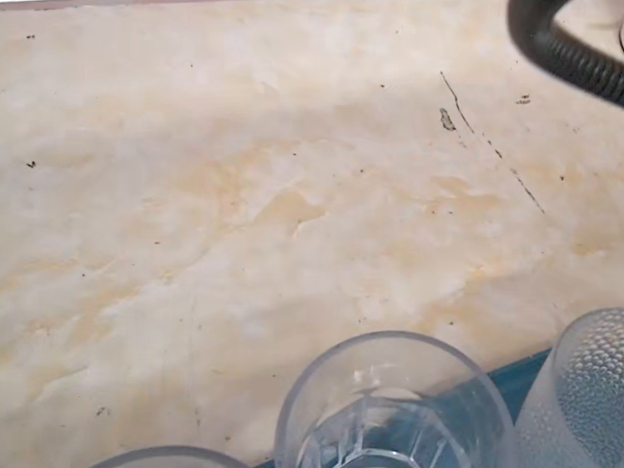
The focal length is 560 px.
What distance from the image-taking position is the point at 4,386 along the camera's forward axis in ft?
0.971

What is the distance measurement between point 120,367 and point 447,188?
8.88 inches

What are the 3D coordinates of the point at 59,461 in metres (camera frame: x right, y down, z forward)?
(-0.109, 0.097, 0.276)

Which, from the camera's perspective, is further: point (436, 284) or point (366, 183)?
point (366, 183)

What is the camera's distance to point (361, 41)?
473 millimetres

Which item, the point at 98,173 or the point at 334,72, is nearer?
the point at 98,173

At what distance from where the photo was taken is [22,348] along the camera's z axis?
0.308 metres

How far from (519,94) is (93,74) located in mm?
307

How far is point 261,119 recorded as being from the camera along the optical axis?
0.412m

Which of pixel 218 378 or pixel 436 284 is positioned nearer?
pixel 218 378

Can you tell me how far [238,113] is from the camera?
414 millimetres

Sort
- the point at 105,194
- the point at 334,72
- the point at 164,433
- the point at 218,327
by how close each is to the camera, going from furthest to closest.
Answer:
the point at 334,72
the point at 105,194
the point at 218,327
the point at 164,433

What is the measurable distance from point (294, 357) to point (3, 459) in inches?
5.17

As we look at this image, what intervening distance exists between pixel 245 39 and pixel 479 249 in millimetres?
231

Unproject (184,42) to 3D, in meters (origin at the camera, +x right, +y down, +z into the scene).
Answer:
(-0.082, -0.124, 0.452)

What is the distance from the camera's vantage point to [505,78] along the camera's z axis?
0.464 meters

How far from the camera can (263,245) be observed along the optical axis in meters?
0.351

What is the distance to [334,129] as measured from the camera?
412 millimetres

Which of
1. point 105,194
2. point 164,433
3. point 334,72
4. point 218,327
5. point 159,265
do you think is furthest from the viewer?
point 334,72

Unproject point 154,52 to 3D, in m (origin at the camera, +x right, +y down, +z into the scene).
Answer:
(-0.100, -0.113, 0.441)

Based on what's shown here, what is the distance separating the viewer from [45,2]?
0.462m

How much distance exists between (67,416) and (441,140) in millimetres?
283

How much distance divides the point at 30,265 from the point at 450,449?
0.235 meters
